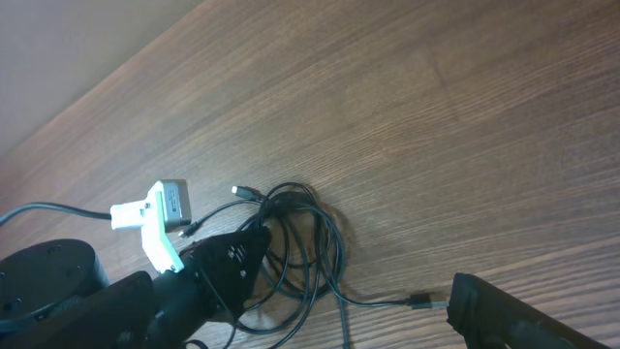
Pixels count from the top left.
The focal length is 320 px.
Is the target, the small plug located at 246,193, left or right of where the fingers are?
left
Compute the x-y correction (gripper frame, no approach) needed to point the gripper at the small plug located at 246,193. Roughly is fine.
left: 3 inches, down: 4 inches
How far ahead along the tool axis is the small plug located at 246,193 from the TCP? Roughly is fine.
10 inches
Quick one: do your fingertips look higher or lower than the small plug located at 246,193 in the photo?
lower
